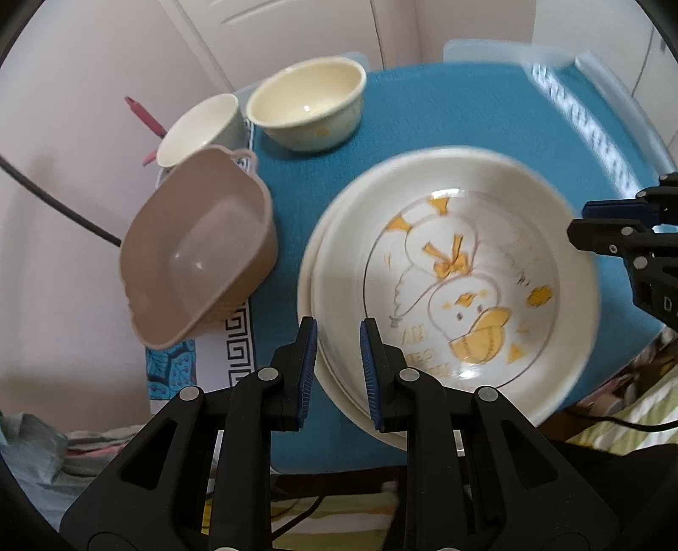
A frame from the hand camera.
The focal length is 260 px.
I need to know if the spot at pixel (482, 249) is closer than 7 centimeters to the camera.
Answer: No
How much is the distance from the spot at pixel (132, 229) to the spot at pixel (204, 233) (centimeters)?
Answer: ~8.0 centimeters
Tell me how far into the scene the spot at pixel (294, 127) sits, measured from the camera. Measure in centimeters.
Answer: ~19.7 centimeters
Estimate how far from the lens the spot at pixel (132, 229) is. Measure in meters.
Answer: ~0.199 meters
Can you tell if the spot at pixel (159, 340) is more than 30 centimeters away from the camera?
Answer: No
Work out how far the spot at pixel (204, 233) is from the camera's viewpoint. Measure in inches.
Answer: ~9.4 inches
